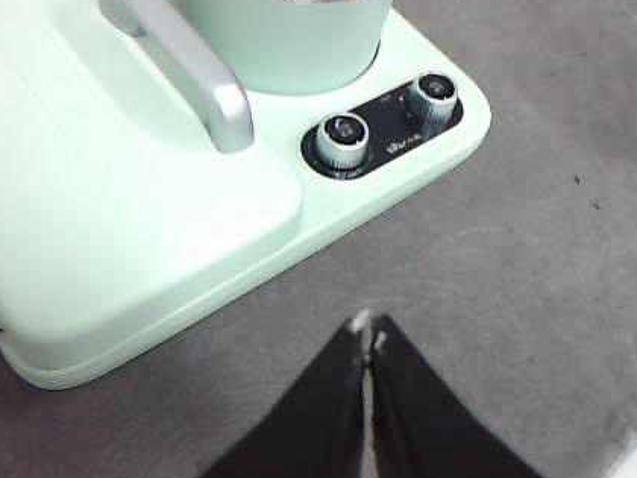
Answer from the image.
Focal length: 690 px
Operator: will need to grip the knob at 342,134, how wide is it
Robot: 0.032 m
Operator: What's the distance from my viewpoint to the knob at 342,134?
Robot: 0.435 m
